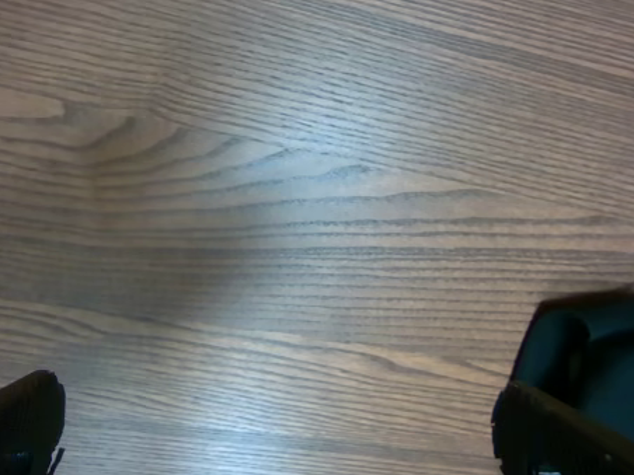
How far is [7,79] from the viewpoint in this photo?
24.4 cm

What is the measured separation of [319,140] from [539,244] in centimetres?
17.4

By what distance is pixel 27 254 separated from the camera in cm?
26.1

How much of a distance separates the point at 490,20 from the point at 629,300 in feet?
0.706

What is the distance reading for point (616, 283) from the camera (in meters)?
0.351

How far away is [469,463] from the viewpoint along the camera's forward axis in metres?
0.352

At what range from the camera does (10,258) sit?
26.0cm

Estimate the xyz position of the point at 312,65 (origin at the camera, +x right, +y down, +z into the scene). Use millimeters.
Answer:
(-4, -105, 278)

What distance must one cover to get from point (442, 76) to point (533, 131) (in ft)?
0.247

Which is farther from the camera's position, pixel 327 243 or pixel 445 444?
pixel 445 444

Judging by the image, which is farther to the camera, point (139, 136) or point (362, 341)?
point (362, 341)

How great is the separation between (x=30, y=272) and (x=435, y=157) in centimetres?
26.5

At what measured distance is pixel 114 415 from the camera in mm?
289

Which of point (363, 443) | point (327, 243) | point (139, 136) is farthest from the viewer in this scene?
point (363, 443)

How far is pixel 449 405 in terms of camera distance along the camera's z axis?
33.9 cm

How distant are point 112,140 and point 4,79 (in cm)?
6.7

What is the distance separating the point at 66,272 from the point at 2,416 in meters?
0.221

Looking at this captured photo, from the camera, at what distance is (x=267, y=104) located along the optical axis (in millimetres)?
277

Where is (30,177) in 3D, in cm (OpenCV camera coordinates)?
(-16.9, -3.6, 25.5)

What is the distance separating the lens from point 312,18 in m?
0.274

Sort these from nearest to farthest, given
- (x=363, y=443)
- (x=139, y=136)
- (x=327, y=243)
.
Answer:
(x=139, y=136)
(x=327, y=243)
(x=363, y=443)

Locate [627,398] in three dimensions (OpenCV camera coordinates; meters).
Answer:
(0.201, 0.105, 0.309)
